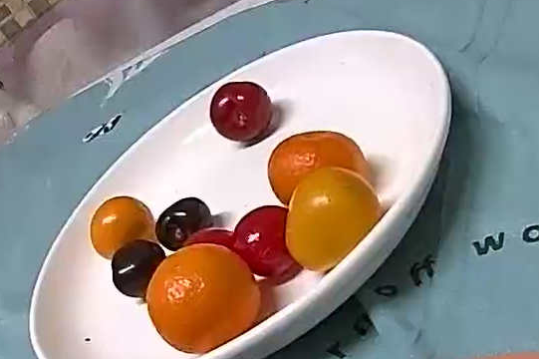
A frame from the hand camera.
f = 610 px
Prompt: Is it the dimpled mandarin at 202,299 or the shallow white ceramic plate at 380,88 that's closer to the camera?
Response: the dimpled mandarin

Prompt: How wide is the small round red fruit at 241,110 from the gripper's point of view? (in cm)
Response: about 3.8 cm

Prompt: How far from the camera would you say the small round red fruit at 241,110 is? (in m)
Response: about 0.366 m

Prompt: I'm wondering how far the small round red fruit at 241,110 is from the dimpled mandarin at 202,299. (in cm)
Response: about 16.4 cm

